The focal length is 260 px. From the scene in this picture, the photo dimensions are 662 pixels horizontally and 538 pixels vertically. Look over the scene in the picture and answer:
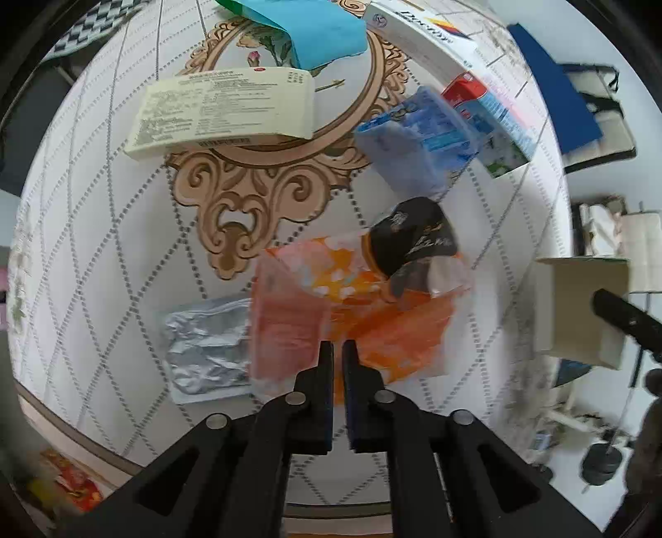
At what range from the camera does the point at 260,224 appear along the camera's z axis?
225 mm

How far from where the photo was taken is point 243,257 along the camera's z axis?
8.69 inches
